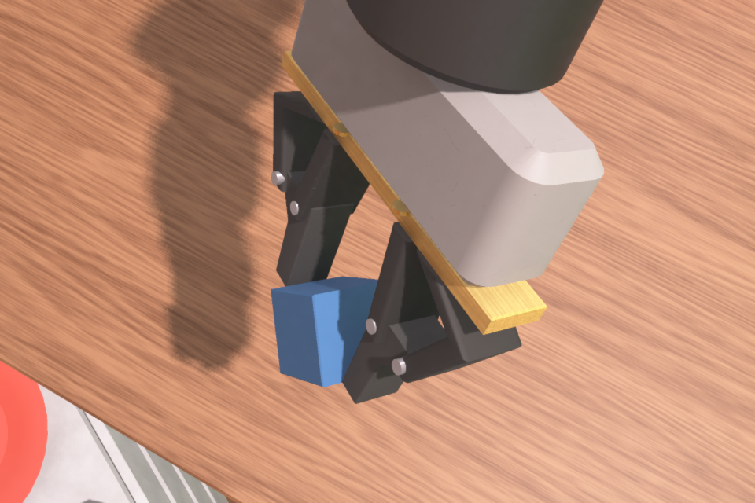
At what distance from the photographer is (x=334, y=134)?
0.232 m

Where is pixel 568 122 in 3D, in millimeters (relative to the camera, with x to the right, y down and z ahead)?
(43, -29, 181)

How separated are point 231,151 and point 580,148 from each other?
39.3cm

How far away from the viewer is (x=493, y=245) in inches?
7.01

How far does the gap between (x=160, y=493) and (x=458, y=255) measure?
829mm

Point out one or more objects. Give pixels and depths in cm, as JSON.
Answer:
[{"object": "block", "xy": [321, 326], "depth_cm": 24.7}]

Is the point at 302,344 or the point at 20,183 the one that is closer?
the point at 302,344

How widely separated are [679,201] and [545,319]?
0.122m

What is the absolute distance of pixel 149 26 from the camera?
560 millimetres

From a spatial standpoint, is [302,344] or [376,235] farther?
[376,235]

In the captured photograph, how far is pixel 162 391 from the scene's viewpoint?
49.6cm

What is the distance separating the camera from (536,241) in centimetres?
18.2

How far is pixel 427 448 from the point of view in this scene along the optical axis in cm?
48.7

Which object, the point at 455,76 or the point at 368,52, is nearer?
the point at 455,76

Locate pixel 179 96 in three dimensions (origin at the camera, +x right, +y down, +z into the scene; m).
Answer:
(-0.135, -0.106, 0.547)

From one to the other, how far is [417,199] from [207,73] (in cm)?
39.3

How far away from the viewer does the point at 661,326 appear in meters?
0.507

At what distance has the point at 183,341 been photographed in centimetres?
50.4
